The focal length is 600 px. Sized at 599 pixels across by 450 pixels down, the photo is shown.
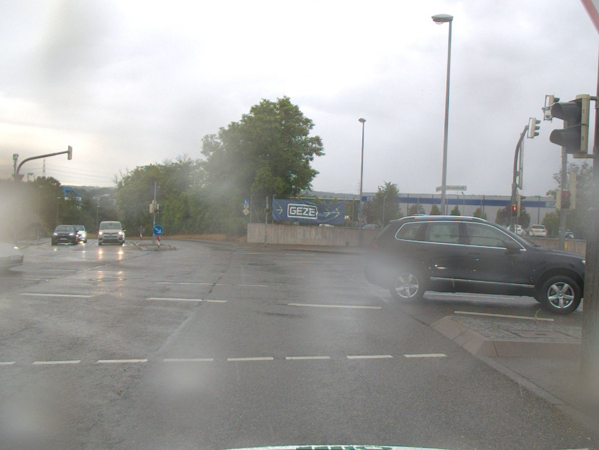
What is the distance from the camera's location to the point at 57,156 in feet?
137

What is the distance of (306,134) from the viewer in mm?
52285

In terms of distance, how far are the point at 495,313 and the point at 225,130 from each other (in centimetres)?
5271

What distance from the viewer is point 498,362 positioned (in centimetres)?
679

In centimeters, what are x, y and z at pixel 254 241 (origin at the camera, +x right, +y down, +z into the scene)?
(-347, 118, 4663)

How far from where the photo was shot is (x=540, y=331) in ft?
26.9

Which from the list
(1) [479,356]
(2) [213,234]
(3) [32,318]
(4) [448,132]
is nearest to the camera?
(1) [479,356]

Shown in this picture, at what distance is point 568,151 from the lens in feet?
21.1

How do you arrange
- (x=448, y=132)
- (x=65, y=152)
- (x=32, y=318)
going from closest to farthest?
(x=32, y=318), (x=448, y=132), (x=65, y=152)

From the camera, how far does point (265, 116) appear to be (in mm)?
48380

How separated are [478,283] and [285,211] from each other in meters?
33.2

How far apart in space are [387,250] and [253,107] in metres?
38.8

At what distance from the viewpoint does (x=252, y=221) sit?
1928 inches

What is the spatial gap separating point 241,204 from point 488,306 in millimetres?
42322

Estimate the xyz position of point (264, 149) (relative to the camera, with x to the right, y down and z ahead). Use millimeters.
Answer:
(-3024, -6270, 52558)

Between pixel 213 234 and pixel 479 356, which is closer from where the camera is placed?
pixel 479 356

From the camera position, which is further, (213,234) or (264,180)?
(213,234)

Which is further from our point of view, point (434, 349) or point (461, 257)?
point (461, 257)

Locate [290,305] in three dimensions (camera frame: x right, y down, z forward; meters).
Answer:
(-0.16, 1.45, 11.51)

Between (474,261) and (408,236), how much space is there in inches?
56.0

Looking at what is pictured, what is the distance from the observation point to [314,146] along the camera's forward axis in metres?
50.6

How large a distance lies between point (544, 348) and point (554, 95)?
2920 mm

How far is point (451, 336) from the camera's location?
824 centimetres
